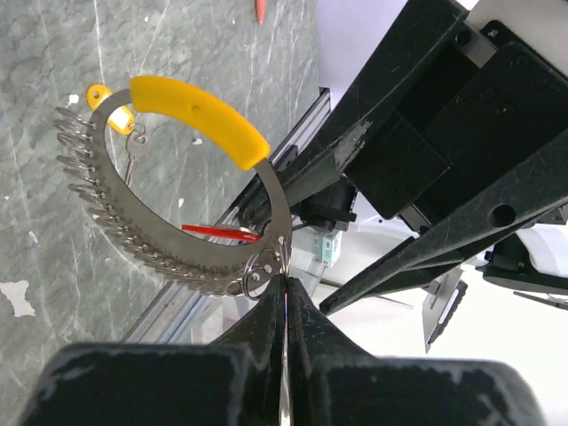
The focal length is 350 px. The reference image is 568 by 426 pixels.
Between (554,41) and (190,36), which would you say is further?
(190,36)

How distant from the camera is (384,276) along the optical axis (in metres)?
0.149

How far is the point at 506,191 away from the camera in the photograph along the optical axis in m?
0.127

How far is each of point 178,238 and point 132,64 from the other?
20.0 centimetres

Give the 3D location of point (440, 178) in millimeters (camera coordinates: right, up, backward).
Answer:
(73, 17, -161)

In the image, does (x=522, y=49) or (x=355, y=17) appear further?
(x=355, y=17)

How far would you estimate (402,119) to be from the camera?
0.544ft

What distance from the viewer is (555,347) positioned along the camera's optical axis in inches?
49.49

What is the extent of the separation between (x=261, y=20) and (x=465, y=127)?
37.6 centimetres

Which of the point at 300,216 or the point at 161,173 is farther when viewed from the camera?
the point at 300,216

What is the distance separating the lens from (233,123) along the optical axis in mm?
146

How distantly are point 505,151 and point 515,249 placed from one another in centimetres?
37.2

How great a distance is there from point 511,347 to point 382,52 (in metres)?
1.594

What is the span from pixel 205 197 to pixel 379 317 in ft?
4.451

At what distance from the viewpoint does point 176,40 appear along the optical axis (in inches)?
12.89

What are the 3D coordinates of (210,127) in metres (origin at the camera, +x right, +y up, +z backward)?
(-0.031, 0.038, -0.149)

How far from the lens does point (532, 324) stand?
123.3 centimetres

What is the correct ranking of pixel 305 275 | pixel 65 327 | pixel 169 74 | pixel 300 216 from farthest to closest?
pixel 305 275, pixel 300 216, pixel 169 74, pixel 65 327

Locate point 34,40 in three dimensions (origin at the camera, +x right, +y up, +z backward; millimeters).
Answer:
(-161, 113, -222)

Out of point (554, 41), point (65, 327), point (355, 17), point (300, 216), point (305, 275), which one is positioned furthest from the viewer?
point (305, 275)

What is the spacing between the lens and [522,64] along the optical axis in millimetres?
128

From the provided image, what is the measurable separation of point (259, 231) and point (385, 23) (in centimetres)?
59.5

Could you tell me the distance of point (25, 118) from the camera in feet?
0.747
